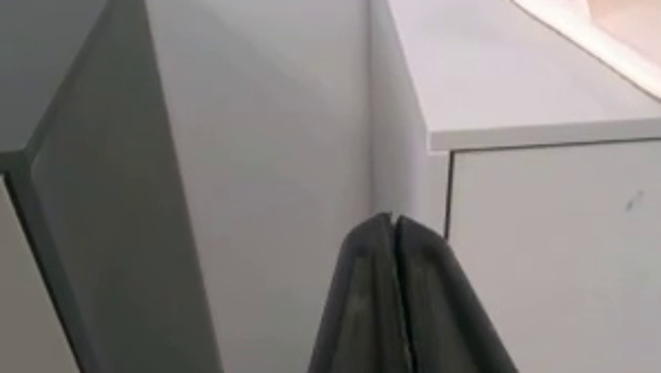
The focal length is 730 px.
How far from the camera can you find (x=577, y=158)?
0.28 m

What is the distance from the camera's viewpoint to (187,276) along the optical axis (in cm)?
59.8

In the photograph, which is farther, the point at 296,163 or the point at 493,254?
the point at 296,163

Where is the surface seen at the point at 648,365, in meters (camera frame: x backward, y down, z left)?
(-0.348, 0.088, -0.157)

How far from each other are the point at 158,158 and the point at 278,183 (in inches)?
4.63

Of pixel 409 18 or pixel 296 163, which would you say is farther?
pixel 296 163

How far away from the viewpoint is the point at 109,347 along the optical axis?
1.241 feet

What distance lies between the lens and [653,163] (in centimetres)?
27.7

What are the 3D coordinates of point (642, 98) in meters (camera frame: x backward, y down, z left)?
(-0.280, -0.033, -0.118)

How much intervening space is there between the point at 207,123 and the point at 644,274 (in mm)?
352

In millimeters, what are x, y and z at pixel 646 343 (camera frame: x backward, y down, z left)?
(-339, 75, -151)

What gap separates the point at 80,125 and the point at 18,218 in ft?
0.23

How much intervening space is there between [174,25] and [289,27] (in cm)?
7.9

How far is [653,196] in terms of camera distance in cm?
28.6

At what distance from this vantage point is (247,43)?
52.4 centimetres

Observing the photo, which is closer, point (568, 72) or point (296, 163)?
point (568, 72)

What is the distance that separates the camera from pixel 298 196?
2.007 ft

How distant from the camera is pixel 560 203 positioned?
287 mm

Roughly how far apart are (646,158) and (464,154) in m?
0.07

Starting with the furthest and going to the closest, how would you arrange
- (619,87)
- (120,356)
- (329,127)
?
(329,127) → (120,356) → (619,87)

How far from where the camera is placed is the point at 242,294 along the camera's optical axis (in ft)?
2.29

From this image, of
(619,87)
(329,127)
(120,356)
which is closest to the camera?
(619,87)

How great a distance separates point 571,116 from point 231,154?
353 millimetres
